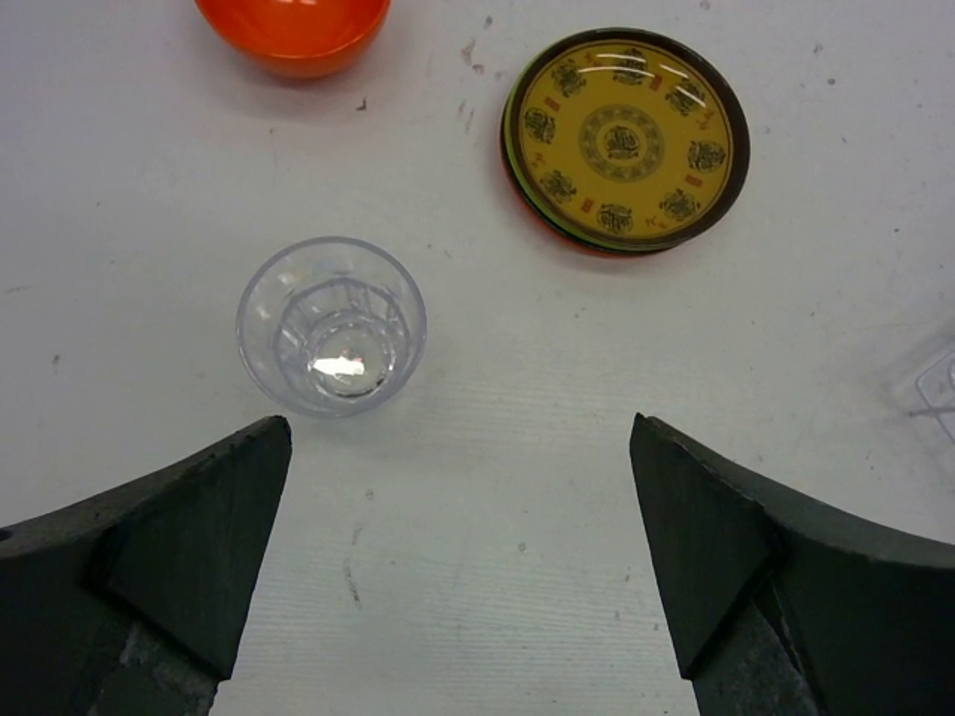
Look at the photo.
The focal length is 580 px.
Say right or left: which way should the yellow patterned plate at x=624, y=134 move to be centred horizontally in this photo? left
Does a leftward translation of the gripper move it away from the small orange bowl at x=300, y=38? no
